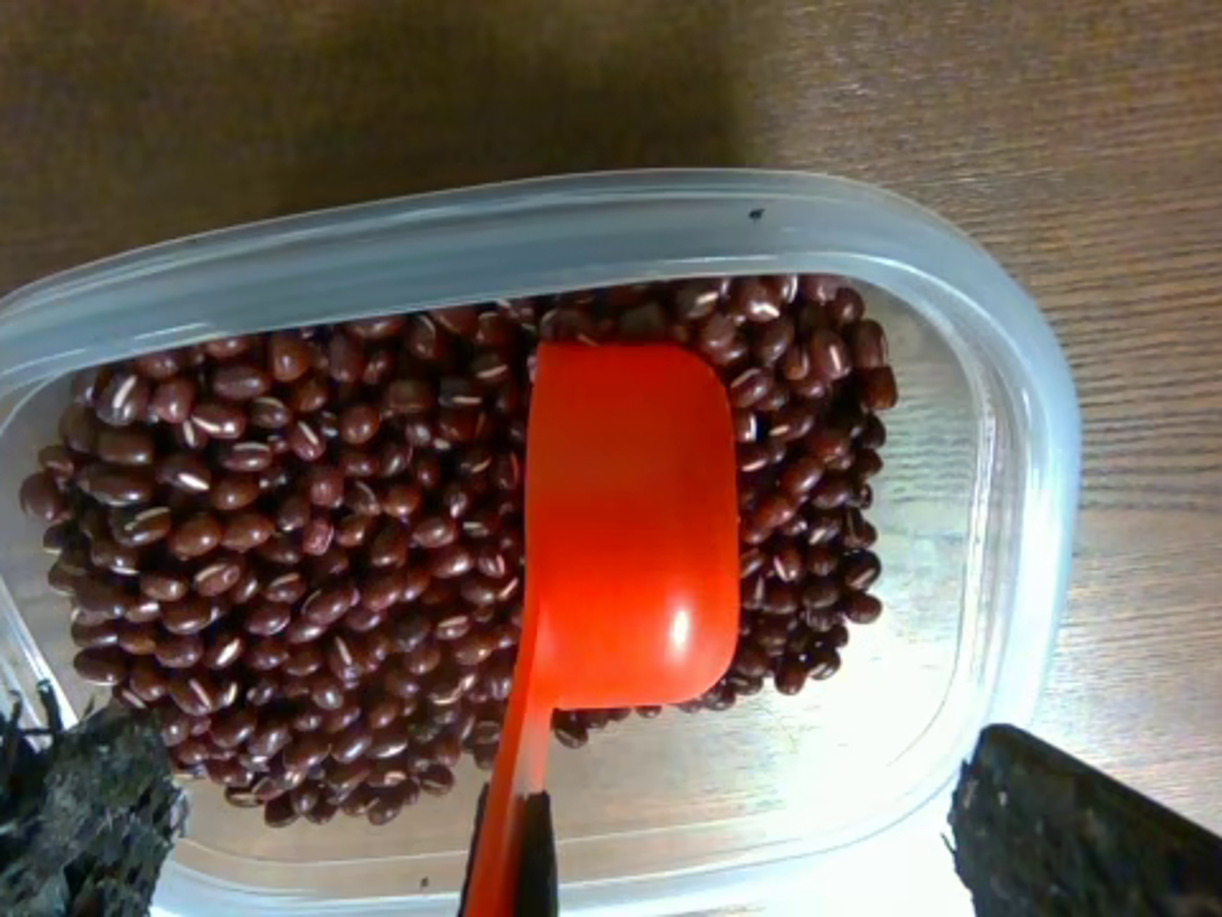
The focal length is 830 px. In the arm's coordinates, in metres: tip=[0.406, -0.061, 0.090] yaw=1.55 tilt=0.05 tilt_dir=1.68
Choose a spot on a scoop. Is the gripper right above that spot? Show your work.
Scoop: at (630, 520)
Where the gripper would land: (568, 665)
Error right in the image ≈ 0.008 m
Error up in the image ≈ 0.018 m
Image right, in the arm's axes = (cos(yaw), sin(yaw)) = (cos(1.55), sin(1.55)) = (0.021, 1.000)
Image up, in the arm's axes = (-sin(yaw), cos(yaw)) = (-1.000, 0.021)
Move = error right · image right + error up · image up = 0.008 · (0.021, 1.000) + 0.018 · (-1.000, 0.021) = (-0.018, 0.008) m
Goal = tip + move = (0.406, -0.061) + (-0.018, 0.008) = (0.388, -0.053) m
Length of the move = √((-0.018)² + 0.008²) = 0.01970 m
Lined up (within 0.02 m)? 0.01970 < 0.02, so yes
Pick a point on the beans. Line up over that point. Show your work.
Beans: at (278, 561)
Where the gripper would land: (568, 665)
Error right in the image ≈ -0.045 m
Error up in the image ≈ 0.002 m
Image right, in the arm's axes = (cos(yaw), sin(yaw)) = (cos(1.55), sin(1.55)) = (0.021, 1.000)
Image up, in the arm's axes = (-sin(yaw), cos(yaw)) = (-1.000, 0.021)
Move = error right · image right + error up · image up = -0.045 · (0.021, 1.000) + 0.002 · (-1.000, 0.021) = (-0.003, -0.045) m
Goal = tip + move = (0.406, -0.061) + (-0.003, -0.045) = (0.403, -0.106) m
Length of the move = √((-0.003)² + (-0.045)²) = 0.045 m
Already lined up (within 0.02 m)? 0.045 ≥ 0.02, so no
